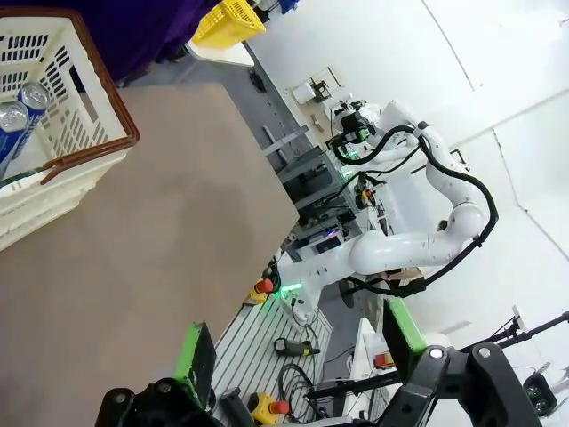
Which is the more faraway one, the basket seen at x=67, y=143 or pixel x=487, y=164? pixel x=487, y=164
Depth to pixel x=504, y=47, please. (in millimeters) around 2618 millimeters
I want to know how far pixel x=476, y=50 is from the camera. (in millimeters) around 2757 millimeters
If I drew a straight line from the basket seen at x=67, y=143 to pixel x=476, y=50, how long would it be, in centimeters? around 385.9 centimeters
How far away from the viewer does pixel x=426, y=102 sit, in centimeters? around 321.0 centimeters
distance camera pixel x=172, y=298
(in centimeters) around 62.7 centimeters
